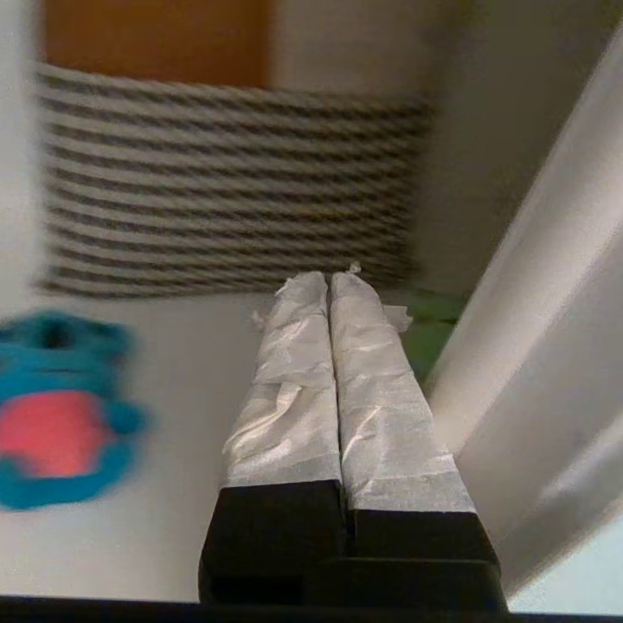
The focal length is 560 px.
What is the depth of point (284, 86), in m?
0.541
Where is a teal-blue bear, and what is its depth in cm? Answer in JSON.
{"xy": [47, 411], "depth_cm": 43.8}
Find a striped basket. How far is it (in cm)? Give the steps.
Pixel: (234, 185)
Edges: (220, 292), (238, 87)
Apparent size = √((238 − 220)² + (292 − 87)²) = 206 px
Real size ≈ 21.0 cm
Distance = focal length × real size ÷ apparent size = 560 × 21.0 ÷ 206 = 57.1 cm
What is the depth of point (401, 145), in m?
0.606
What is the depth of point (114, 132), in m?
0.529
